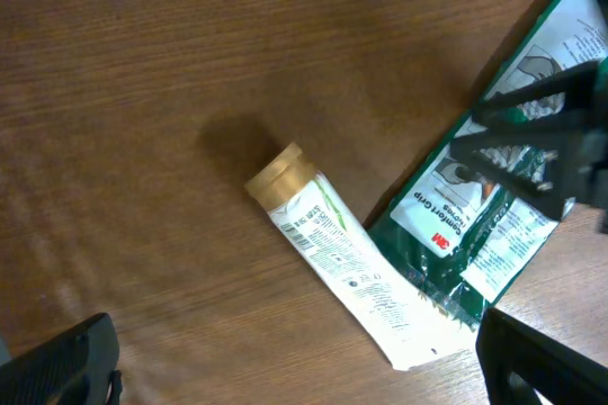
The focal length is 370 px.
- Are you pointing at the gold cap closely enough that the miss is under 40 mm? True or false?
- True
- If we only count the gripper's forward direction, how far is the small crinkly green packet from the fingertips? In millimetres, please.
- 192 mm
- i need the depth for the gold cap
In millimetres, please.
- 239 mm
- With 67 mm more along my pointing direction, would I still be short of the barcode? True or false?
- True
